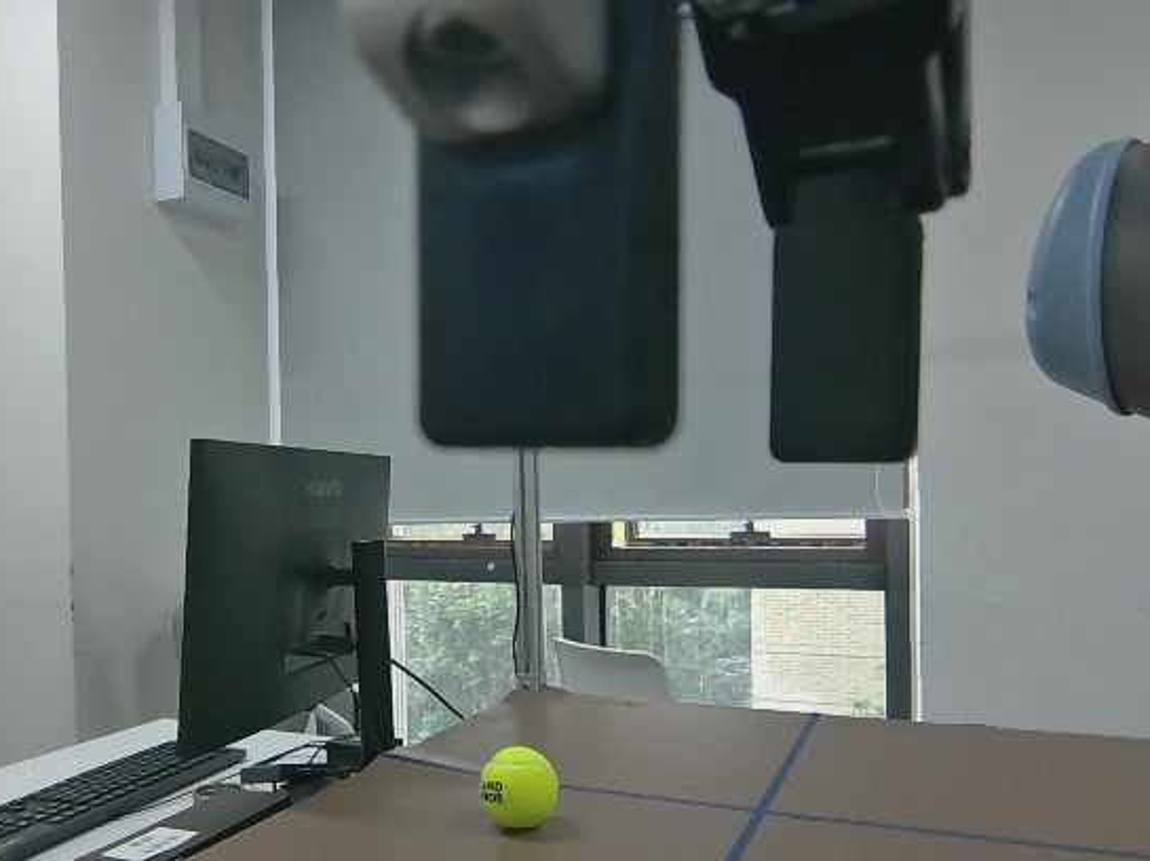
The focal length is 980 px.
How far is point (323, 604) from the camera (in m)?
1.215
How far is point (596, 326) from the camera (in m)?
0.118
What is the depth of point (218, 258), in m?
2.722
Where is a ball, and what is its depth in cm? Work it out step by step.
Pixel: (518, 781)
Opposite edges: (519, 745), (519, 828)
Apparent size = 828 - 745 = 83 px
Actual size ≈ 7.0 cm
Distance from the camera = focal length * actual size / apparent size = 980 * 7.0 / 83 = 82.7 cm
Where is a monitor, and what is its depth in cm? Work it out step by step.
Pixel: (290, 522)
Opposite edges: (285, 718), (291, 448)
Apparent size = sqrt((291 - 285)^2 + (718 - 448)^2) = 270 px
Actual size ≈ 31.2 cm
Distance from the camera = focal length * actual size / apparent size = 980 * 31.2 / 270 = 113.2 cm
